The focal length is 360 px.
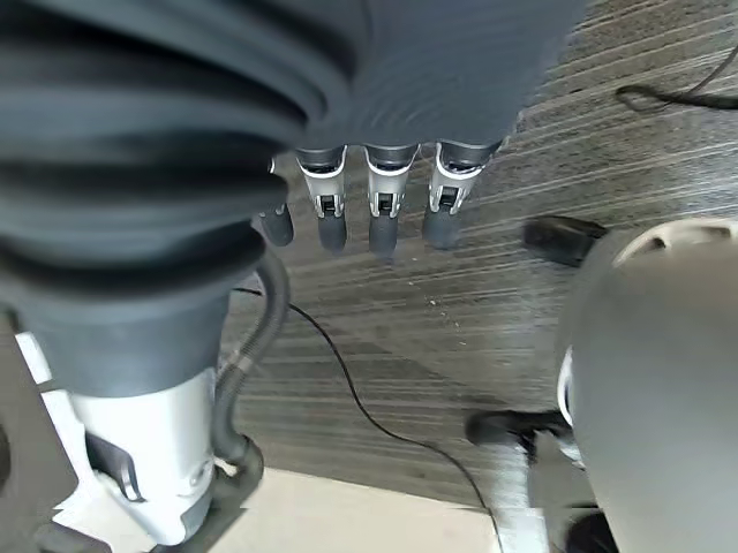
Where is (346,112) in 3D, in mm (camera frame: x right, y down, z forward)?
(-1, -40, 79)

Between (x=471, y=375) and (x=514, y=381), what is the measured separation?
0.250 feet

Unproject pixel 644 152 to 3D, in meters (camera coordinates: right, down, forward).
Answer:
(0.401, -0.197, 0.495)

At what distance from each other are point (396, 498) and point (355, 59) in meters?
0.925

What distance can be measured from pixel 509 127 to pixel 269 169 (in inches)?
2.74

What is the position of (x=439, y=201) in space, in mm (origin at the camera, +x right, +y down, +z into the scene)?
(42, -45, 172)

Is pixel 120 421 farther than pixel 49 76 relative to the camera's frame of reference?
Yes

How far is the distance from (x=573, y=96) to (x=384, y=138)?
54.6 centimetres

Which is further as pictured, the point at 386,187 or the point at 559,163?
the point at 559,163

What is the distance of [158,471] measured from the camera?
10.1cm

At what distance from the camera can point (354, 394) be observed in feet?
2.644

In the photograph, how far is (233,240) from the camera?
6.6 centimetres

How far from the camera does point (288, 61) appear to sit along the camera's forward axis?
0.050 metres

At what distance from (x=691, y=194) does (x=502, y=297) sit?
28.5cm

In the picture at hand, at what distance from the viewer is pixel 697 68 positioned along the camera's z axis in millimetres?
442

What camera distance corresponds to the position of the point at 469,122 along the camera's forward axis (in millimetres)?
93

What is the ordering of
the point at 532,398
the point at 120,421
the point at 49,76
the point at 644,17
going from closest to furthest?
the point at 49,76, the point at 120,421, the point at 644,17, the point at 532,398

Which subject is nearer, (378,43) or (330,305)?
(378,43)

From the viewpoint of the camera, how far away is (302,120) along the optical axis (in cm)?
6.6

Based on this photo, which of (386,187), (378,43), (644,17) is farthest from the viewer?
(644,17)

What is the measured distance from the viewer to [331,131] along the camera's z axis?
0.280ft

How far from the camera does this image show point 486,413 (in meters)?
0.714

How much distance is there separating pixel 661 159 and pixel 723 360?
1.564 ft
